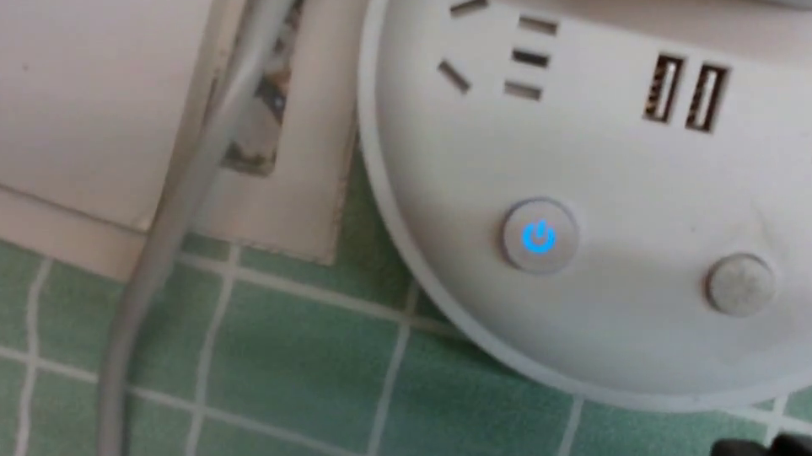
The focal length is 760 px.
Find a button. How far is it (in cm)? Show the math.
Pixel: (540, 226)
Edge pixels: (503, 236), (578, 236)
Apparent size = 578 - 503 = 75 px
Real size ≈ 1.5 cm
Distance from the camera = focal length * real size / apparent size = 760 * 1.5 / 75 = 15.2 cm
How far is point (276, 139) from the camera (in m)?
0.18
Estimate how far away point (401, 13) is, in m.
0.15
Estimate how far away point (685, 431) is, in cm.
19.2
